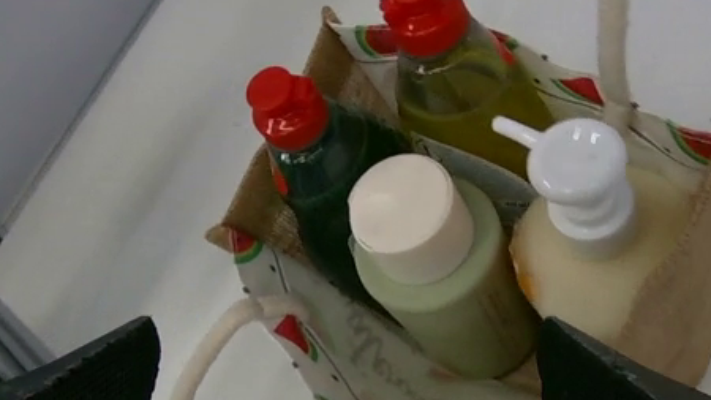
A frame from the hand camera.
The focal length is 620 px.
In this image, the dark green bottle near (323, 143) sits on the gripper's left.
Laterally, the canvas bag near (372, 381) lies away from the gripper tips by 0.010 m to the right.
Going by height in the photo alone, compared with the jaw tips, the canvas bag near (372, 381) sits lower.
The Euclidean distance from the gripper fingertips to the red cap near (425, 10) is 0.136 m.
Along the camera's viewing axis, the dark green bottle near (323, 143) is 0.261 m out.
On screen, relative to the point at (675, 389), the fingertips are higher.
